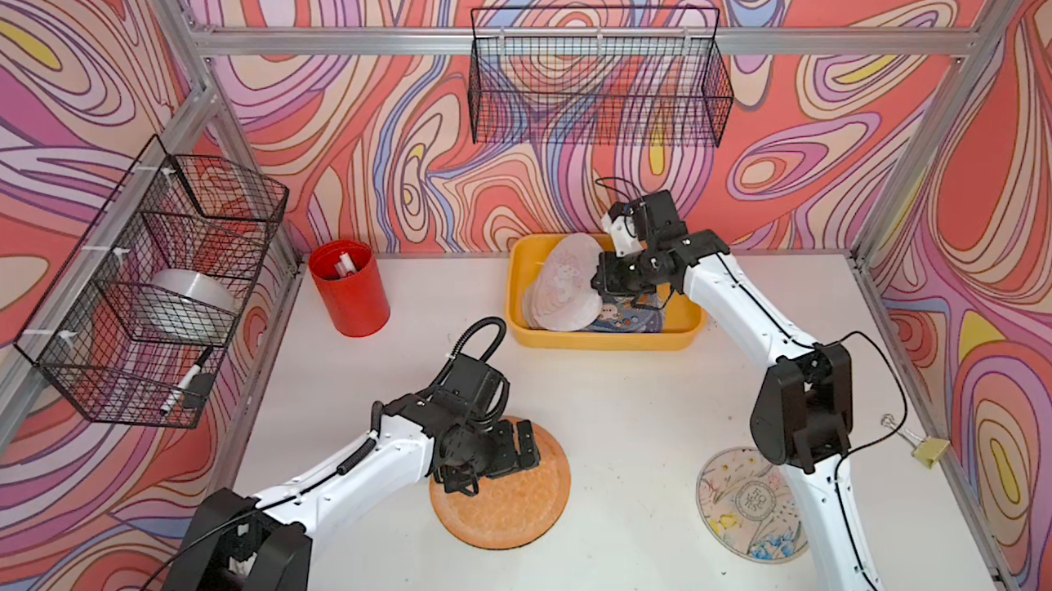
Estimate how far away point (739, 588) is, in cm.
83.3
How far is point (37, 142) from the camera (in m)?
0.655
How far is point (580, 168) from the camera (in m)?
1.122
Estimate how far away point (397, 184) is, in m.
1.136
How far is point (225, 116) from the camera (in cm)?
98.3
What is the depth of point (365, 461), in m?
0.541
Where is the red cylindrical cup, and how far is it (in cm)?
(349, 282), 101.1 cm
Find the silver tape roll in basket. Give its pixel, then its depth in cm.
(193, 308), 71.3 cm
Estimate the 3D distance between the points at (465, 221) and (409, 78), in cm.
30.5
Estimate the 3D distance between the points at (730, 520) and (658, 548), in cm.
11.5
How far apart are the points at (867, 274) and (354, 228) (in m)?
1.069
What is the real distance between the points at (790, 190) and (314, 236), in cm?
95.3
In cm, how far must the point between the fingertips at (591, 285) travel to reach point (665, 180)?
28.6
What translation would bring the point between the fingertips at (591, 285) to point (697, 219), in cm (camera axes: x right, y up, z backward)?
22.8, 14.1, -19.7
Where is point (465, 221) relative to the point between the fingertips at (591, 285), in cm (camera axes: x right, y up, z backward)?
-24.0, 13.7, -18.9
